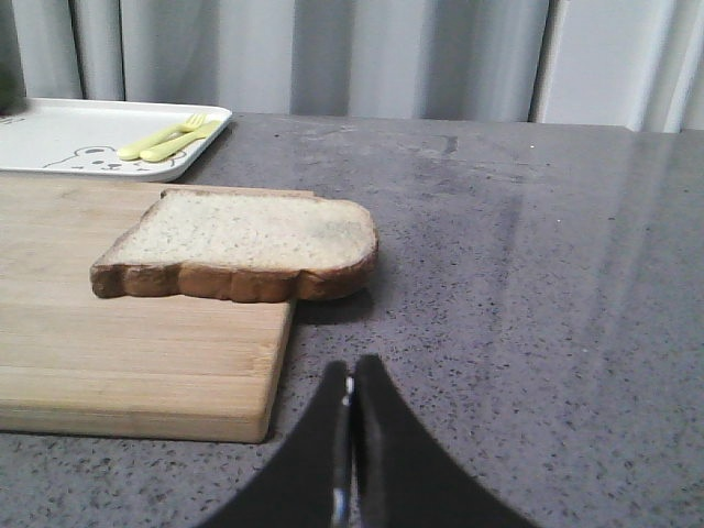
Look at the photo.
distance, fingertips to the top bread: 18 centimeters
